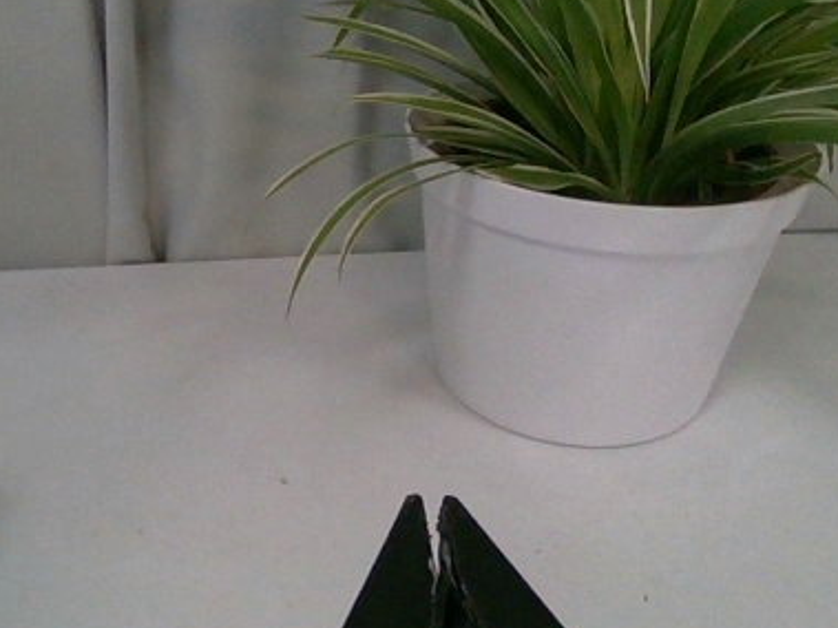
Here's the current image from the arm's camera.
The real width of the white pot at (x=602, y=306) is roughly 0.139 m.
